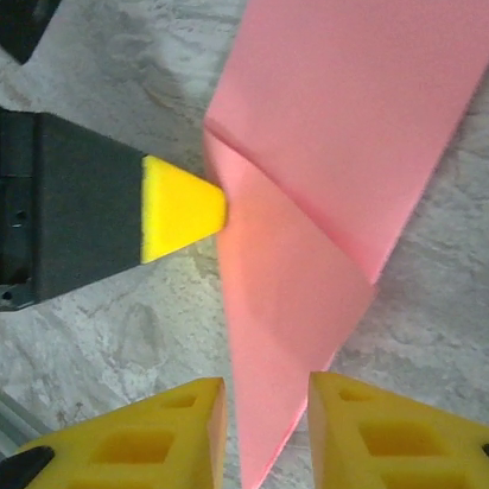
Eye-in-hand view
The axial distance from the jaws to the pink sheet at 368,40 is 83 mm.
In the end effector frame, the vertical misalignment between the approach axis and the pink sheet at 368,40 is 62 mm up.
